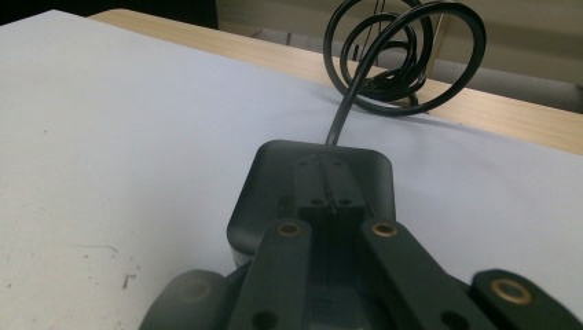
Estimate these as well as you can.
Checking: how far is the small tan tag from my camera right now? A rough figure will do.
There isn't a small tan tag in this view.
please estimate depth for the black power adapter block
A rough figure will do.
4 inches
Distance from camera to the coil: does it exceed 5.9 inches? (yes/no)
Yes
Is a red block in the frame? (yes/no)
No
